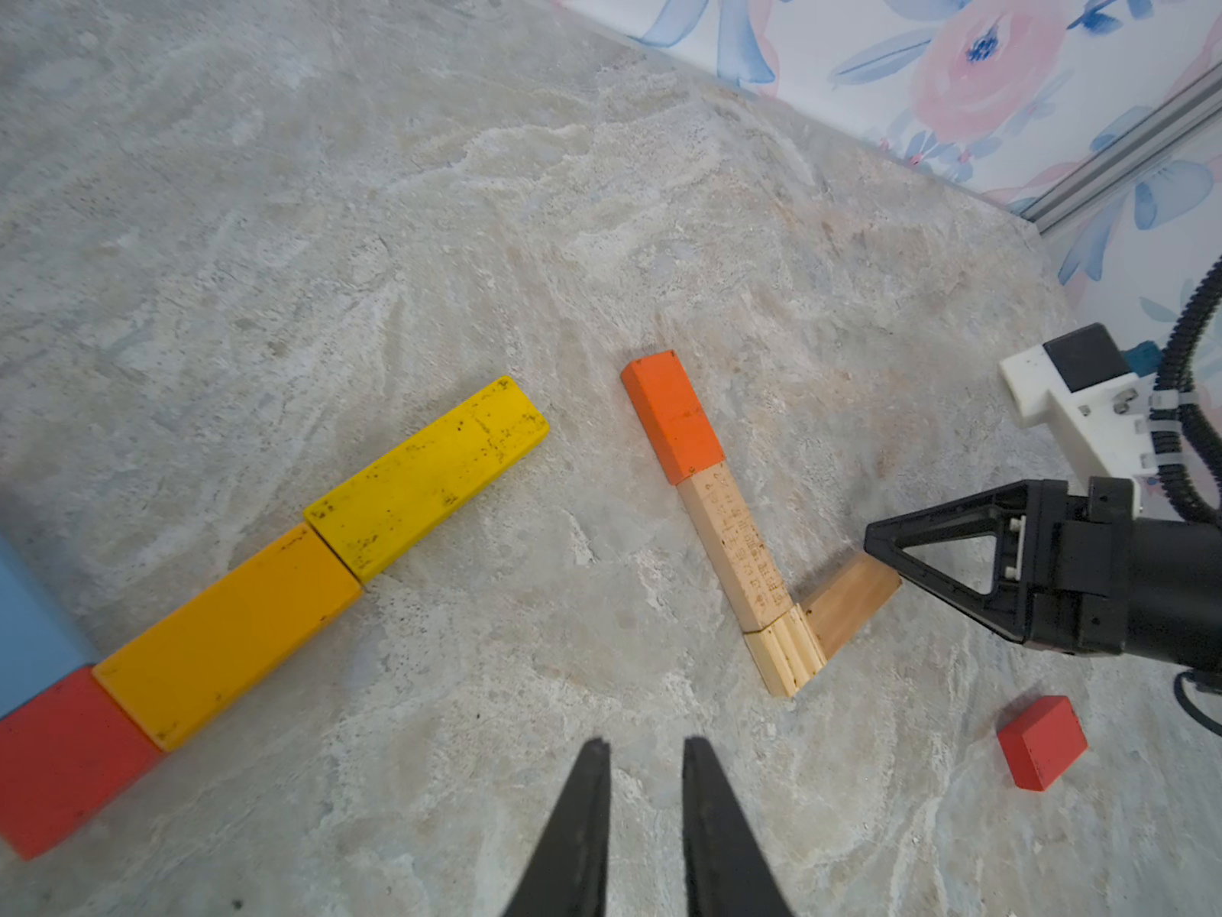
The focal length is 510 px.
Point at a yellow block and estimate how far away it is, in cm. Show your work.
Position in the image: (427, 477)
Endpoints: (332, 550), (525, 395)
Size in the image = √((525 - 332)² + (550 - 395)²) = 248 px
Physical size ≈ 8.8 cm
Depth = focal length · physical size / size in the image = 510 · 8.8 / 248 = 18.1 cm
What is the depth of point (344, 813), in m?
0.163
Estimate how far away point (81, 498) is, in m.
0.158
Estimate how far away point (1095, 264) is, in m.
0.593
